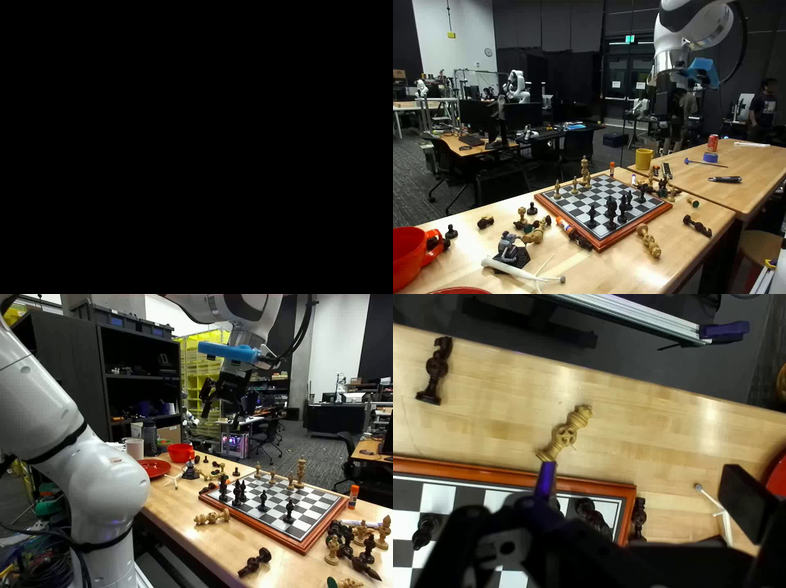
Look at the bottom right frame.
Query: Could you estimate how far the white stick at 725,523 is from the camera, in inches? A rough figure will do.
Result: 21in
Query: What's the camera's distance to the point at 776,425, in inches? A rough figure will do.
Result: 21in
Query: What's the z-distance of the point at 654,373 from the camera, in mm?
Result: 1289mm
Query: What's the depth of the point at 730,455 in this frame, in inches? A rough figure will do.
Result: 21in
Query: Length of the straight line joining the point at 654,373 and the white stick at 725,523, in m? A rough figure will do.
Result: 0.88m
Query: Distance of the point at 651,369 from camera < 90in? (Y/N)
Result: Y
